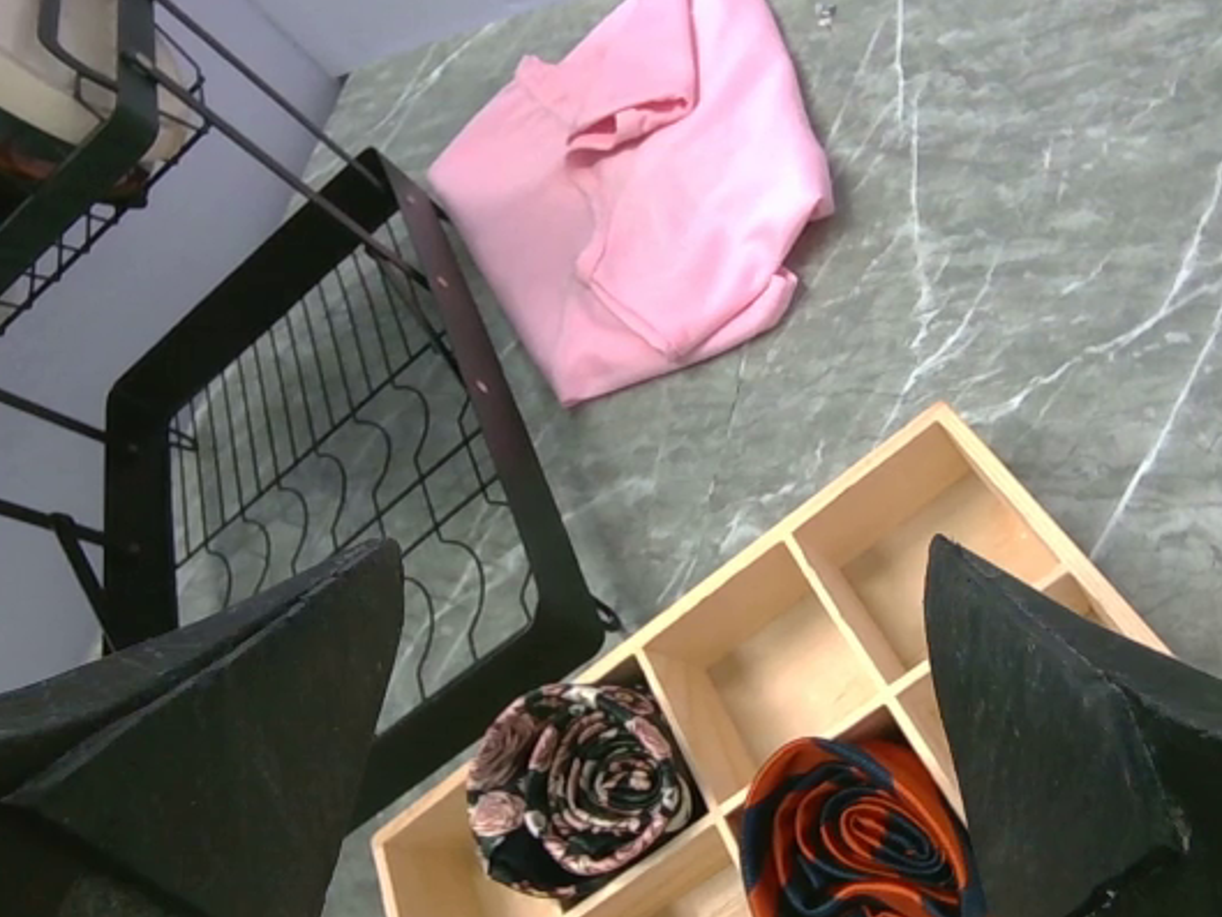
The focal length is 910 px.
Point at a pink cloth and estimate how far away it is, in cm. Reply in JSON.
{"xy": [634, 190], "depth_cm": 52.8}
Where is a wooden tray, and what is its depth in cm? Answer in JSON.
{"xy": [798, 643], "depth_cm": 38.5}
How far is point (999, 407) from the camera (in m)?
0.388
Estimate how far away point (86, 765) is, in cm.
7.3
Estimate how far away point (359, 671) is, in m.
0.130
